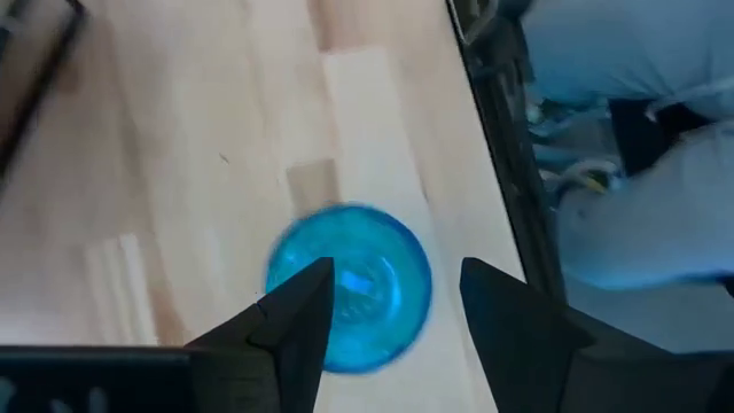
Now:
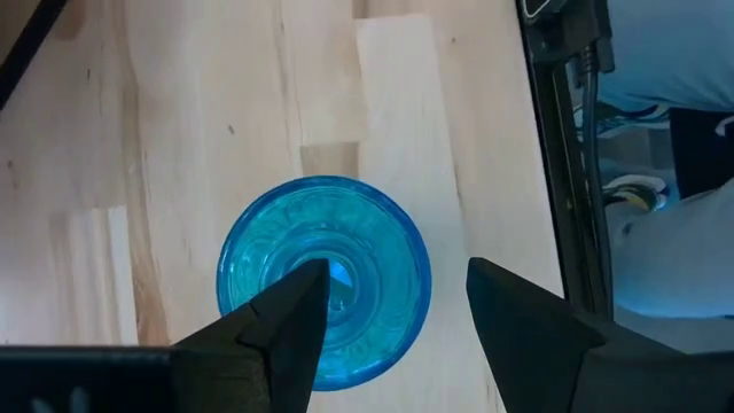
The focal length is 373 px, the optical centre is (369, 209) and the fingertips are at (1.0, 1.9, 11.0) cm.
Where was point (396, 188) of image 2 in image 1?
[373, 196]
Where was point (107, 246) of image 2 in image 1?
[122, 269]
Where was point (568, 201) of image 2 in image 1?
[516, 189]
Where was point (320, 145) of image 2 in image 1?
[304, 164]
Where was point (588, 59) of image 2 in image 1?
[514, 73]
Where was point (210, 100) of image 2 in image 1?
[202, 135]
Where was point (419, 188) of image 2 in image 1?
[391, 192]
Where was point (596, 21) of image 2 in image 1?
[516, 43]
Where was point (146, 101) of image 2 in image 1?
[143, 139]
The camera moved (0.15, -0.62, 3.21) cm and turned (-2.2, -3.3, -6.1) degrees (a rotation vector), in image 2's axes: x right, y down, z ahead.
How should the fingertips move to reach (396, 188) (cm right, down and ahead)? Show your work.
In image 1: (373, 196)
Lens distortion: small
Corrected for the turn = (373, 196) rotated by (2.2, 3.3, 6.1) degrees = (397, 183)
Parallax in y = 183 - 188 = -5 px, too small to triangulate
Estimated depth ≈ 19.1 cm
Right of the camera = (x - centre x) * depth / focal length = (396 - 369) * 19.1 / 373 = 1.4 cm
Down from the camera = (y - centre y) * depth / focal length = (188 - 209) * 19.1 / 373 = -1.1 cm
Offset = (right, down, depth) - fingertips = (1.4, -1.1, 19.1) - (1.0, 1.9, 11.0) = (0.4, -3.0, 8.1) cm
Is that point where the fingertips would close? no
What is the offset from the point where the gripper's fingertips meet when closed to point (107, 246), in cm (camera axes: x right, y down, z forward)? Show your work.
In image 1: (122, 269)
Lens distortion: small
Corrected for the turn = (122, 269) rotated by (2.2, 3.3, 6.1) degrees = (149, 228)
Parallax in x = 149 - 107 = 42 px
Pixels from centre = 149 - 369 = -220 px
Depth = (focal length * move right - pixels from centre * move ahead) / parallax = (373 * 0.15 - (-220) * 3.21) / 42 = (55.95 - (-706.2)) / 42 = 762.15 / 42 = 18.1 cm
Right of the camera ≈ -12.9 cm
Down from the camera ≈ 1.8 cm
Offset = (right, down, depth) - fingertips = (-12.9, 1.8, 18.1) - (1.0, 1.9, 11.0) = (-13.9, -0.1, 7.1) cm
Is that point where the fingertips would close? no
